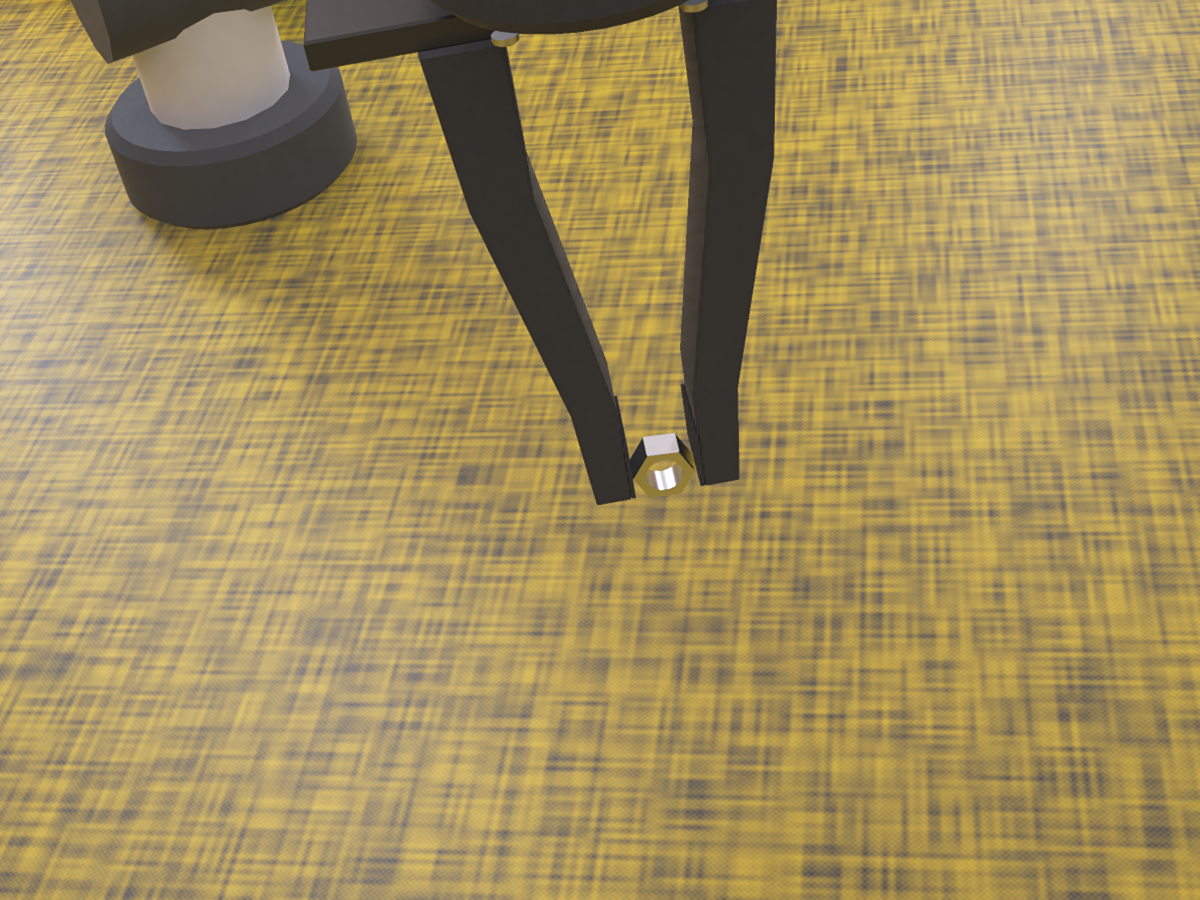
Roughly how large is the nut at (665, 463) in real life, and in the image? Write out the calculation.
True size ~ 1.4 cm
Opposite edges: (631, 469), (693, 460)
Size in pixels = sqrt((693 - 631)**2 + (469 - 460)**2) = 63 px
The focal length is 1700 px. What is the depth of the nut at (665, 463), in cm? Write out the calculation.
Depth = focal length * true size / size in pixels = 1700 * 1.4 / 63 = 37.8 cm
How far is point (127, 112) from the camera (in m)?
0.666
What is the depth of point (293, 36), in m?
0.776
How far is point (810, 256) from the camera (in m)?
0.593
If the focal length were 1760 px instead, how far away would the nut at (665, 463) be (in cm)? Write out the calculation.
Depth = focal length * true size / size in pixels = 1760 * 1.4 / 63 = 39.1 cm
